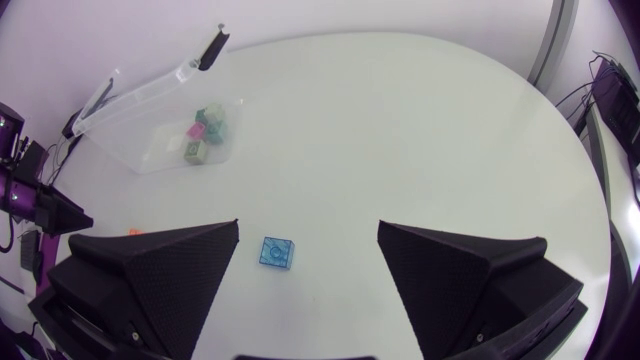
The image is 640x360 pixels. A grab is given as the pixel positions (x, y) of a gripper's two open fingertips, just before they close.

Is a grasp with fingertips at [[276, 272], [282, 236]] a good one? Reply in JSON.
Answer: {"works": true}

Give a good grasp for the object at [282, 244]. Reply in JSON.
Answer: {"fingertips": [[256, 250], [301, 257]]}

